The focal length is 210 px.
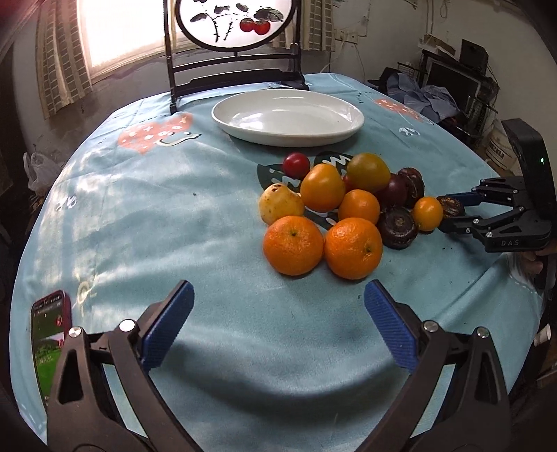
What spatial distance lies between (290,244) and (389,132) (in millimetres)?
331

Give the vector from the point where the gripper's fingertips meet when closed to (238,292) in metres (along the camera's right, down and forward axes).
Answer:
(-0.029, 0.018, 0.018)

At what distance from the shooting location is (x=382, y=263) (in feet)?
0.536

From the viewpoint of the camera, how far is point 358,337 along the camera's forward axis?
125 mm

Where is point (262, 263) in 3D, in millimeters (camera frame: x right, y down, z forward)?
(-13, 34, 166)

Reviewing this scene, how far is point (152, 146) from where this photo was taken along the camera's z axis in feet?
0.939

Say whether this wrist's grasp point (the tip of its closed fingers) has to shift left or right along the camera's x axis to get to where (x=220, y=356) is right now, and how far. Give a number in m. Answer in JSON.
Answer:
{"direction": "left", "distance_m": 0.036}

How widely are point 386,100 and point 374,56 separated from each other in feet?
3.405

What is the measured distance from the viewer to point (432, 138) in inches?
13.01

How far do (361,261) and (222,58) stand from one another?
21.79 inches

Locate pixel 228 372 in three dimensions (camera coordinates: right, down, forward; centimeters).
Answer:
(-3.0, 9.1, 10.2)

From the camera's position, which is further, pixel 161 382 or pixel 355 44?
pixel 355 44

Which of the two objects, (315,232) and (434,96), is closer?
(315,232)

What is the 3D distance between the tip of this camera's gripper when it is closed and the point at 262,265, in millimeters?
36

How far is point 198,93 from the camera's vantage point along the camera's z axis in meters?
0.508

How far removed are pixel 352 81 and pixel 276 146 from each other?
1.912 ft

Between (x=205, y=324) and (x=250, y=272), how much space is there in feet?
0.172

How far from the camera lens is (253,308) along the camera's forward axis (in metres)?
0.140

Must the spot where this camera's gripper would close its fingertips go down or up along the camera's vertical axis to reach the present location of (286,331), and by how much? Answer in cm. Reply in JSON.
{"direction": "down", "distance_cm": 4.0}

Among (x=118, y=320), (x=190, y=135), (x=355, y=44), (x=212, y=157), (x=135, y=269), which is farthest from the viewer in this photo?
(x=355, y=44)

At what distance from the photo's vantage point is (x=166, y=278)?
0.497 ft

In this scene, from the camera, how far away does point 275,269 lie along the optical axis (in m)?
0.153

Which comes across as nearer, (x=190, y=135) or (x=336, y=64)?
(x=190, y=135)

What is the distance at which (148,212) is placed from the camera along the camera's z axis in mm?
198

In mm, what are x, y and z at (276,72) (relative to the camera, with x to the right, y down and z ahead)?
(-5, -413, 492)

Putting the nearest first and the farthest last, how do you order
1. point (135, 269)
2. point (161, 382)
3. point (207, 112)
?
point (161, 382), point (135, 269), point (207, 112)

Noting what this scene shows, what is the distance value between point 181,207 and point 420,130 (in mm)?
477
